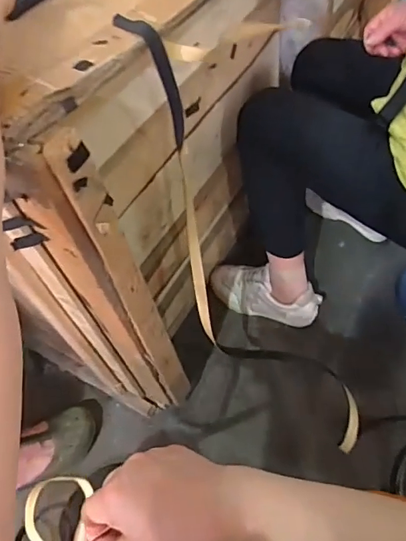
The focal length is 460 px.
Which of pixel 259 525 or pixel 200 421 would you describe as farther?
pixel 200 421

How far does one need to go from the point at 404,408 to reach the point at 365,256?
30.1 cm

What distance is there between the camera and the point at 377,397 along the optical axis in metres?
0.840

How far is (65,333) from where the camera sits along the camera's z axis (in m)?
0.634

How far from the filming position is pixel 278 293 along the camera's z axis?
0.849 m

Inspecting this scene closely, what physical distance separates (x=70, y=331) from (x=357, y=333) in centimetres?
53.1

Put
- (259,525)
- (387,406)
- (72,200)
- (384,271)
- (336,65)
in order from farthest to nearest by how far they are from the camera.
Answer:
(384,271) > (387,406) > (336,65) > (72,200) > (259,525)

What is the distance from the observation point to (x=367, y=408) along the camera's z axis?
841mm

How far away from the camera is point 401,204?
0.533 metres

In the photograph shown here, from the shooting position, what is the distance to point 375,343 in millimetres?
865

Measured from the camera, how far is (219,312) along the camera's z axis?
944 millimetres

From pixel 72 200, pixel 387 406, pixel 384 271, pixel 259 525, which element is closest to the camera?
pixel 259 525

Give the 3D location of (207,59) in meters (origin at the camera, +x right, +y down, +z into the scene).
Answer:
(0.007, -0.313, 0.660)

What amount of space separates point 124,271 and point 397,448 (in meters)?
0.537

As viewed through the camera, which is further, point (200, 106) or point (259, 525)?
point (200, 106)

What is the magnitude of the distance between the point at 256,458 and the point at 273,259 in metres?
0.335

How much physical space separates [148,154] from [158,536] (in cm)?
43.8

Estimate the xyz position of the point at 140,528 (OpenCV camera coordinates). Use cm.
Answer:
(-3.8, 16.0, 30.9)

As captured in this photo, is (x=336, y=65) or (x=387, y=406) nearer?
(x=336, y=65)

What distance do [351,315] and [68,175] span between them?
68.1cm

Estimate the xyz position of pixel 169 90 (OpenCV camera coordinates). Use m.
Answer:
(-0.035, -0.190, 0.473)

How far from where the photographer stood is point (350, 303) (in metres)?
0.900

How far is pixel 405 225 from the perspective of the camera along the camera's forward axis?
54.7 cm
